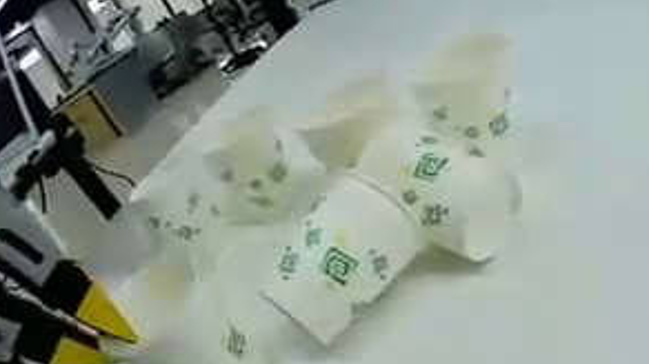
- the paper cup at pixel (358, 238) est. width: 6 centimeters
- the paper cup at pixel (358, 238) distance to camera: 24 centimeters
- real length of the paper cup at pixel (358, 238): 8 centimeters
